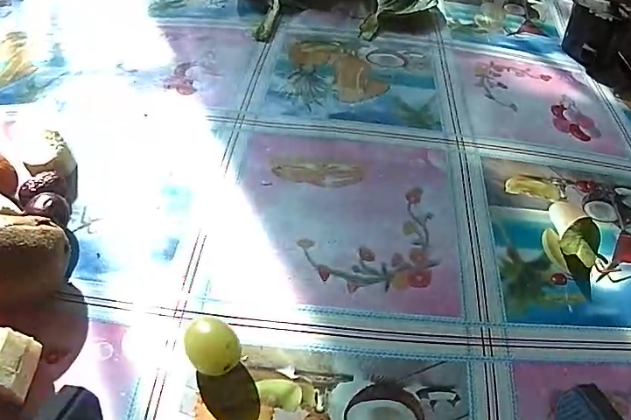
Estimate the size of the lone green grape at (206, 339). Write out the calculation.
Real size ~ 2.6 cm
Endpoints: (192, 320), (228, 369)
Size in pixels = sqrt((228 - 192)**2 + (369 - 320)**2) = 61 px
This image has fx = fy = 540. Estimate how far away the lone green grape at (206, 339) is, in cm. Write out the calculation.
Depth = focal length * real size / size in pixels = 540 * 2.6 / 61 = 23.0 cm
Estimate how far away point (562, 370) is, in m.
0.23
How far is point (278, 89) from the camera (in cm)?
37.4
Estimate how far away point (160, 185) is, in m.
0.30
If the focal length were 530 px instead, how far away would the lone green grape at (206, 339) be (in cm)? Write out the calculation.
Depth = focal length * real size / size in pixels = 530 * 2.6 / 61 = 22.6 cm
